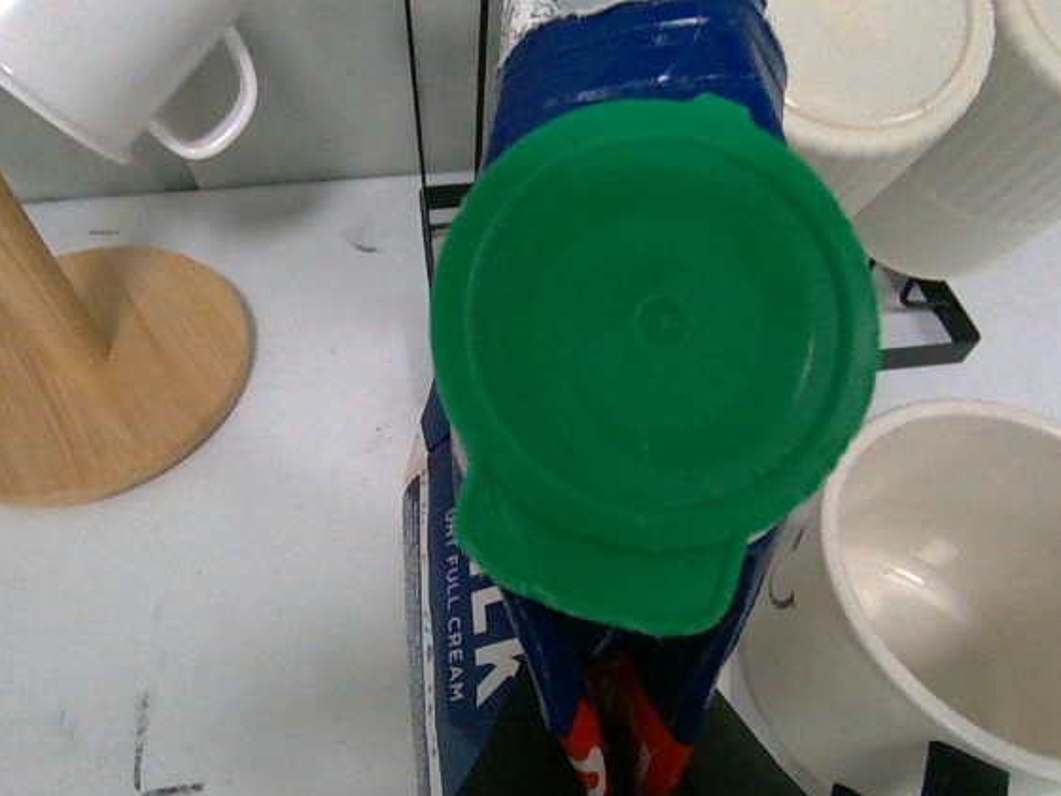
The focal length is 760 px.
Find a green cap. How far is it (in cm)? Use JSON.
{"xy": [655, 343], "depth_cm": 5.8}
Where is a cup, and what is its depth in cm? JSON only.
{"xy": [967, 579], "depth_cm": 23.6}
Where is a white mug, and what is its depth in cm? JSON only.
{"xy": [78, 40], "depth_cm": 19.2}
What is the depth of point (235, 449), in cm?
28.1
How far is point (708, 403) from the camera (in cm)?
5.7
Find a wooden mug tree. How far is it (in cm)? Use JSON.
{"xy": [78, 371], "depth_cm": 27.8}
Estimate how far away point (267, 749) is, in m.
0.22
